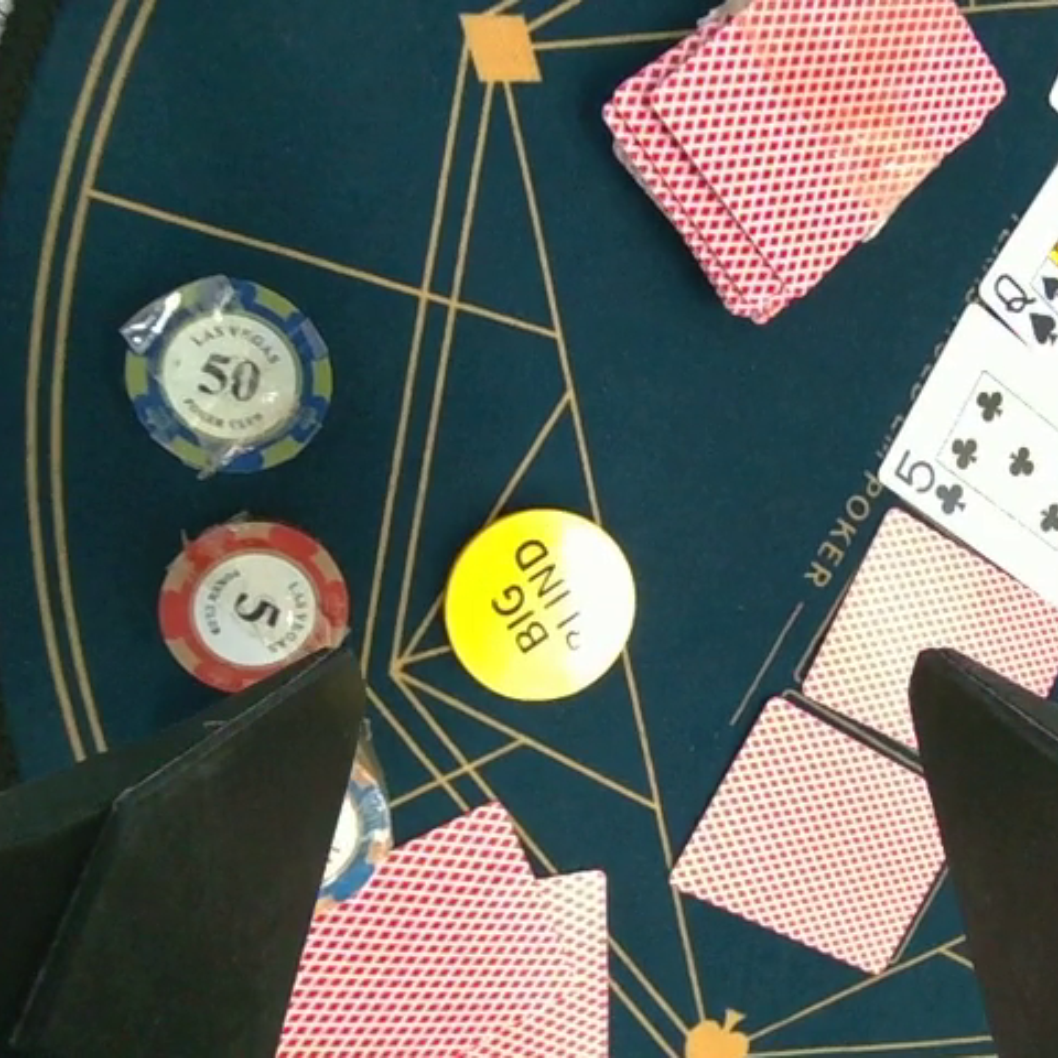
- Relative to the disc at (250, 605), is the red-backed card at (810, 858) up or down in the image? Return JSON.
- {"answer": "down"}
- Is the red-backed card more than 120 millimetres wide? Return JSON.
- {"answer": false}
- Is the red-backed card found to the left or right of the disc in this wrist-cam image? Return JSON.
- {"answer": "right"}
